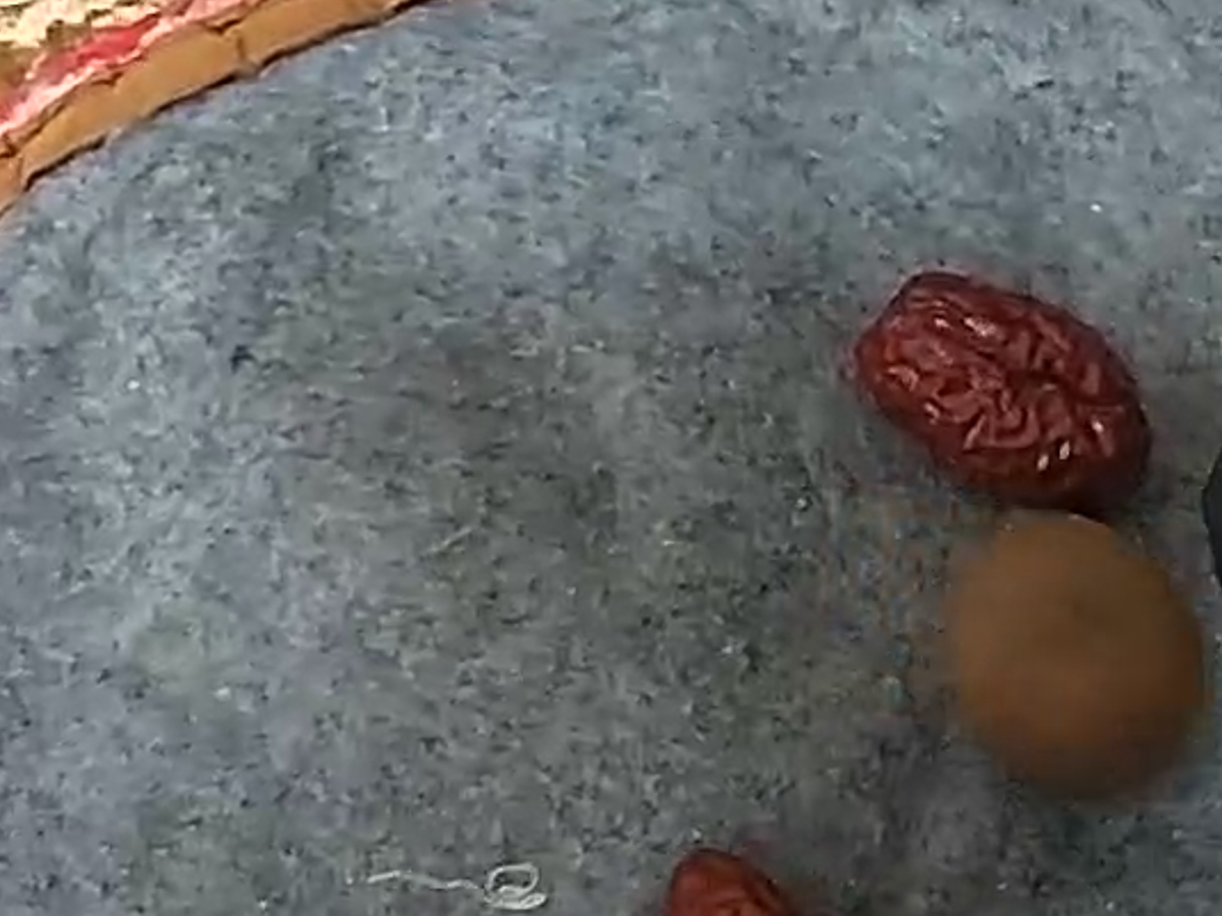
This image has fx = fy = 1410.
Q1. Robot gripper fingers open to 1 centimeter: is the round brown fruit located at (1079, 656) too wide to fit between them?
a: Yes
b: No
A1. a

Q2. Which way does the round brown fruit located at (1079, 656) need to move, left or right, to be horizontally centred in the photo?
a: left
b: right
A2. a

